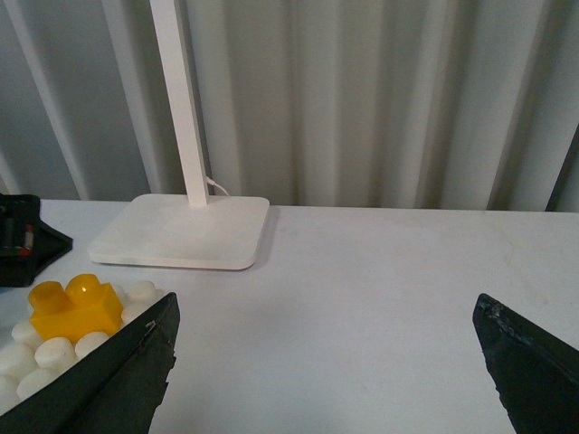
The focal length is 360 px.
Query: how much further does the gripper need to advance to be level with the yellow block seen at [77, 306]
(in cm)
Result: 13.9
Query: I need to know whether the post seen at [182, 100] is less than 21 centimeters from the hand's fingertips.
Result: No.
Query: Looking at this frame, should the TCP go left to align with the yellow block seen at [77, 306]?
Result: Yes.
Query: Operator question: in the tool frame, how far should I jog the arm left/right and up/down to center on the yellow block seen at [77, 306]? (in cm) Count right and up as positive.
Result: [-18.1, -13.5]
